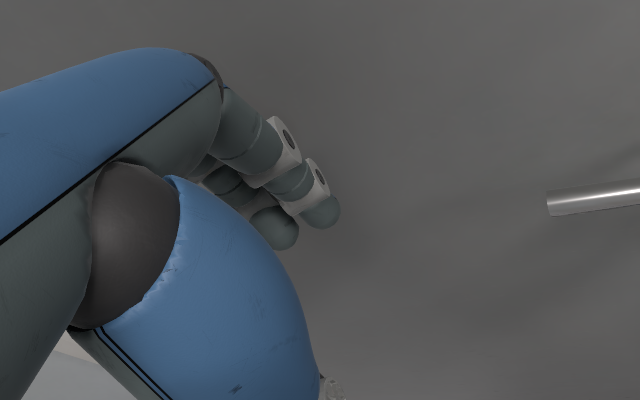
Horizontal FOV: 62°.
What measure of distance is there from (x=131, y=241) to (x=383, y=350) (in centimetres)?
74.1

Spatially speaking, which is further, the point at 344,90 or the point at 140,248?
the point at 344,90

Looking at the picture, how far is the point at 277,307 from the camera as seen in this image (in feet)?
0.423

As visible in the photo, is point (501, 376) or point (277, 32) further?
point (501, 376)

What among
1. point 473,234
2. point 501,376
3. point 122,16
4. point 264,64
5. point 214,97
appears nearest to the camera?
point 214,97

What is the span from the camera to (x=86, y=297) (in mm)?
107

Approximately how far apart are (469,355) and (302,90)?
2.043ft

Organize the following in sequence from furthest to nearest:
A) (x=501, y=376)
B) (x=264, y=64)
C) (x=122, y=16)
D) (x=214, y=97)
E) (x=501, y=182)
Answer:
(x=501, y=376) > (x=501, y=182) > (x=264, y=64) > (x=122, y=16) > (x=214, y=97)

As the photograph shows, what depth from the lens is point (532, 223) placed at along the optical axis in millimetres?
445

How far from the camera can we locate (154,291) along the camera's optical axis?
0.363 ft

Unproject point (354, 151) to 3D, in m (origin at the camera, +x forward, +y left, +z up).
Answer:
(0.367, -0.024, 0.034)

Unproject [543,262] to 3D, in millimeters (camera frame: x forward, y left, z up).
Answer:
(510, -215, -60)

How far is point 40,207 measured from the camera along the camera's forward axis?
0.092m

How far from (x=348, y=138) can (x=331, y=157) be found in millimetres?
25

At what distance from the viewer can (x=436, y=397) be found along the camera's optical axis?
3.591 feet

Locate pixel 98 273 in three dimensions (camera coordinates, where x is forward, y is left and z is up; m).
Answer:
(0.106, 0.044, -0.015)

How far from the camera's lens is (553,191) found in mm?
311

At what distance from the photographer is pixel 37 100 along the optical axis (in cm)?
11.1

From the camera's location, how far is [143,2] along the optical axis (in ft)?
0.873

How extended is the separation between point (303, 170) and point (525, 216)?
240 mm

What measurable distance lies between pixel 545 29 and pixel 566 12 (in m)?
0.013

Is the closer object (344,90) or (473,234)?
(344,90)

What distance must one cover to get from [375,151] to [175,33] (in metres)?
0.153
